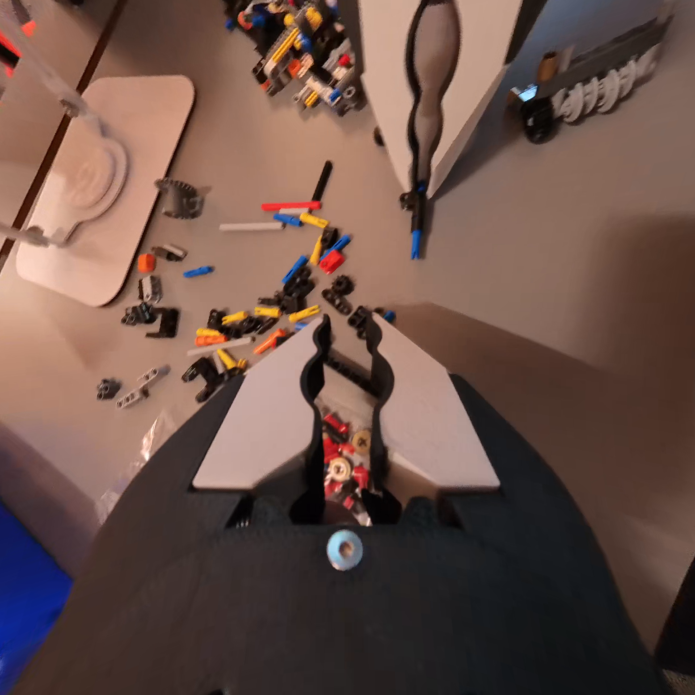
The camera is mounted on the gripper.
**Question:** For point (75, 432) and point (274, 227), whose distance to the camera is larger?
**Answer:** Point (75, 432).

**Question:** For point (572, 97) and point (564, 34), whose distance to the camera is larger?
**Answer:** Point (564, 34).

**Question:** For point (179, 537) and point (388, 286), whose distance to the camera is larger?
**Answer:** Point (388, 286).

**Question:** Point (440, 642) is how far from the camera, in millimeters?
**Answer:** About 40 millimetres.

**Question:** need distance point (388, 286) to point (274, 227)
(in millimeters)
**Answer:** About 97 millimetres.

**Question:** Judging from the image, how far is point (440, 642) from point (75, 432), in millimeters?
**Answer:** About 319 millimetres.

